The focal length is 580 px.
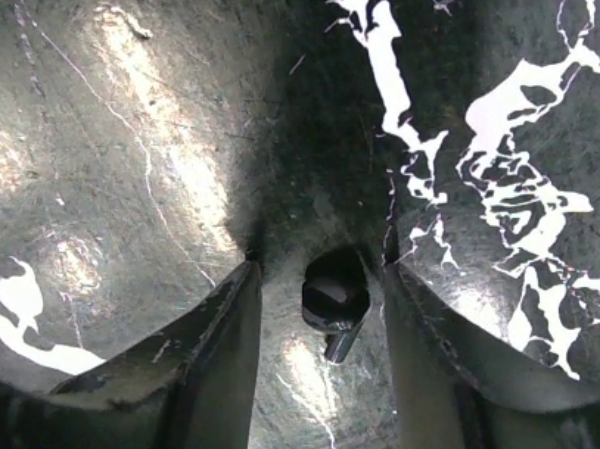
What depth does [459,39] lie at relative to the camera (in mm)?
118

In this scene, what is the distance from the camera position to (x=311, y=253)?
0.149 metres

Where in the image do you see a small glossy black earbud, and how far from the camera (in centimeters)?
(335,293), 14.6 centimeters

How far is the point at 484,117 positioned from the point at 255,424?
0.391 ft

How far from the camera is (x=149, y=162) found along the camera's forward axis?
137 mm

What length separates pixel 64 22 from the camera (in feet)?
0.396

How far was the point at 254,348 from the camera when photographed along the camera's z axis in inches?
5.23

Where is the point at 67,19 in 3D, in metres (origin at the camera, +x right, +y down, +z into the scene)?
(-0.048, -0.043, 0.120)

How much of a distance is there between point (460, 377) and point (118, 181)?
0.317 feet

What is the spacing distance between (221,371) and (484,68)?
82mm

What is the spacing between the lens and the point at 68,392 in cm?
7.3

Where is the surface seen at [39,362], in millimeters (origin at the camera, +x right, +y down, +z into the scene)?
(-77, 41, 175)

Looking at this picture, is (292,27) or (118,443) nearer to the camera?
(118,443)

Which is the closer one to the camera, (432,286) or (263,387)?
(432,286)

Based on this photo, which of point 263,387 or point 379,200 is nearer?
point 379,200

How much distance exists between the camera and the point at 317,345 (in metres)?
0.166

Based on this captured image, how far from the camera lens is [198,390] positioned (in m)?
0.080

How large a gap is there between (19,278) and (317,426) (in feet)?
0.323
